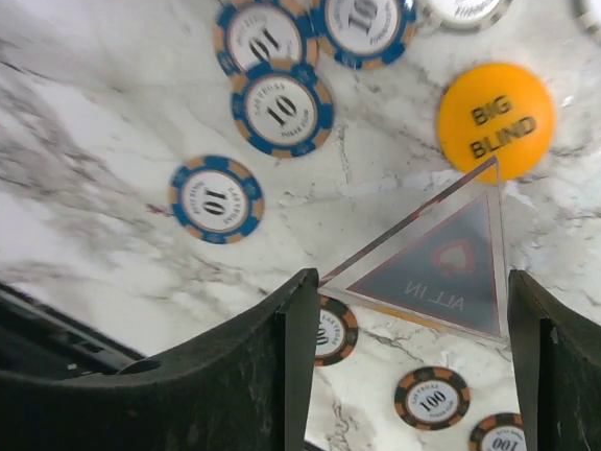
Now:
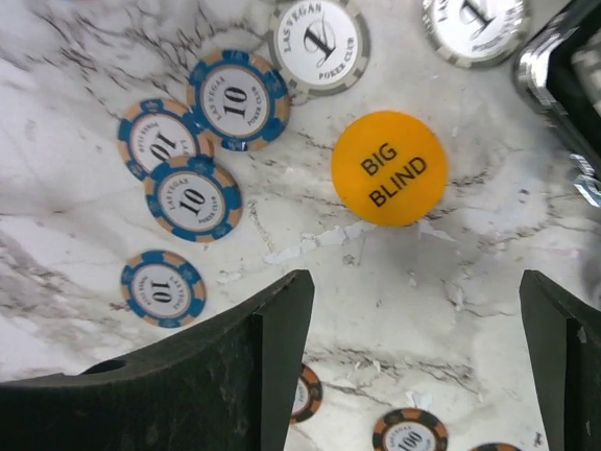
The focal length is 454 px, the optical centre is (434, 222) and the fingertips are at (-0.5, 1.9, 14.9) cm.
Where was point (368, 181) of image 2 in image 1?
[473, 130]
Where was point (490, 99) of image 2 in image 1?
out of view
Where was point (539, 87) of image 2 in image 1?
out of view
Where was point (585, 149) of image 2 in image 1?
out of view
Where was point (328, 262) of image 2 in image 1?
[404, 205]
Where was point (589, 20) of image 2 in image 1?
out of view
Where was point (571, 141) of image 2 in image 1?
out of view
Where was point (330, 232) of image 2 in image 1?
[416, 174]
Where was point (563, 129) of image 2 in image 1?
out of view
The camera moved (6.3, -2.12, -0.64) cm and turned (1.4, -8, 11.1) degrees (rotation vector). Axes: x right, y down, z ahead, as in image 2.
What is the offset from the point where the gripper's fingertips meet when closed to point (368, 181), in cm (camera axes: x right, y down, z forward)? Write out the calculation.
Match in image 1: (473, 130)
Lens distortion: small
With the camera's turn undone = (473, 130) rotated by (-1.4, 8, -11.1) degrees = (519, 128)
Disparity in x = 519 − 368 = 151 px
Pixels from centre = 519 − 434 = 85 px
Depth = (focal length × move right − pixels from centre × move ahead) / disparity = (454 × 6.3 − 85 × (-0.64)) / 151 = (2860.2 − (-54.4)) / 151 = 2914.6 / 151 = 19.3 cm
Right of the camera = (x − centre x) × depth / focal length = (368 − 434) × 19.3 / 454 = -2.8 cm
Down from the camera = (y − centre y) × depth / focal length = (181 − 222) × 19.3 / 454 = -1.7 cm
From the fingertips = (right, down, depth) − fingertips = (-2.8, -1.7, 19.3) − (-0.5, 1.9, 14.9) = (-2.3, -3.6, 4.4) cm
Would closing now pinch that exact spot? no
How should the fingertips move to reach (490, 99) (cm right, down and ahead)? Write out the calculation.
Match in image 1: out of view, so can't triangulate
Depth ≈ 18.3 cm
Right of the camera = (x − centre x) × depth / focal length = (490 − 434) × 18.3 / 454 = 2.3 cm
Down from the camera = (y − centre y) × depth / focal length = (99 − 222) × 18.3 / 454 = -5.0 cm
From the fingertips = (right, down, depth) − fingertips = (2.3, -5.0, 18.3) − (-0.5, 1.9, 14.9) = (2.8, -6.9, 3.4) cm
Would closing now pinch that exact spot? no
